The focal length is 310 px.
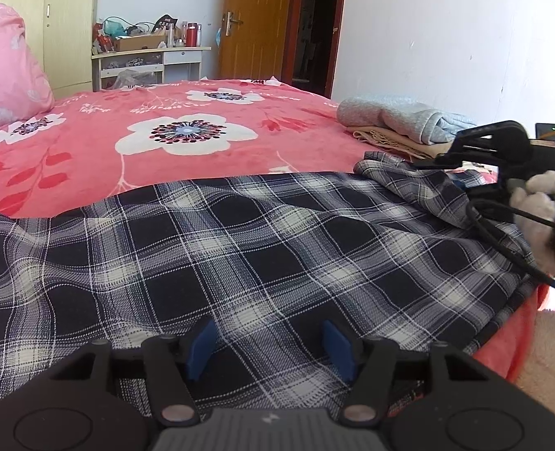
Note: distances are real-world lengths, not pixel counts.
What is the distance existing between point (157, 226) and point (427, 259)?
19.2 cm

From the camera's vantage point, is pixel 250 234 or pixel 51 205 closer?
pixel 250 234

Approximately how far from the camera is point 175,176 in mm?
339

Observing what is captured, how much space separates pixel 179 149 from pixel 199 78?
1.981m

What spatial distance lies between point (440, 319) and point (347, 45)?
2131 mm

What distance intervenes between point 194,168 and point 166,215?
173 millimetres

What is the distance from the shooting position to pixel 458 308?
167mm

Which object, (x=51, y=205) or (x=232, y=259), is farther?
(x=51, y=205)

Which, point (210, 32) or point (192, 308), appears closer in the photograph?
point (192, 308)

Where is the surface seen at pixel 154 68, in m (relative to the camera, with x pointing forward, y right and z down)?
(1.828, -0.846, -1.124)

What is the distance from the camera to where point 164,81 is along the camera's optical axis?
76.60 inches

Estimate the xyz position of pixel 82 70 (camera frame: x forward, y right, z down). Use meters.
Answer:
(1.569, -1.291, -1.082)

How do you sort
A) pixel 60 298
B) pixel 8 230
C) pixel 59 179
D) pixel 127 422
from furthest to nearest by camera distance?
pixel 59 179 > pixel 8 230 > pixel 60 298 > pixel 127 422

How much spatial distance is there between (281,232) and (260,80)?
4.049ft

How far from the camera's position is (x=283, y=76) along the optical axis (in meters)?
2.586

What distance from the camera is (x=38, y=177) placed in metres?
0.332

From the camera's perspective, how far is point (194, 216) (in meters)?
0.211

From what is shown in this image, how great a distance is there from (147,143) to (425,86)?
1.505m

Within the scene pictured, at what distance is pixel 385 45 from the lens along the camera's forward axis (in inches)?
60.45

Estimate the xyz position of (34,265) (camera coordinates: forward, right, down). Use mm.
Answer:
(147, -153, 21)

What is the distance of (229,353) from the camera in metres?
0.132

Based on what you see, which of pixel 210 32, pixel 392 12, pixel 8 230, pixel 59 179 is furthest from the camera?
pixel 210 32

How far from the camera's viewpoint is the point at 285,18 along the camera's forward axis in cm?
228.3
